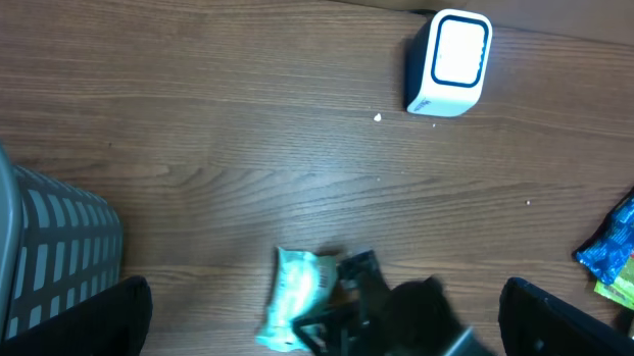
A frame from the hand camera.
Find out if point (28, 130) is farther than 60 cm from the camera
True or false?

false

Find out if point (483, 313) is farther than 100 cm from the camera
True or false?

false

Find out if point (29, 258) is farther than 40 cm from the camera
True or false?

false

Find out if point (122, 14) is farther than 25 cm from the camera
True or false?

true

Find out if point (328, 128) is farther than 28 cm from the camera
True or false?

true

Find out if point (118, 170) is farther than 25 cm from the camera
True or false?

true

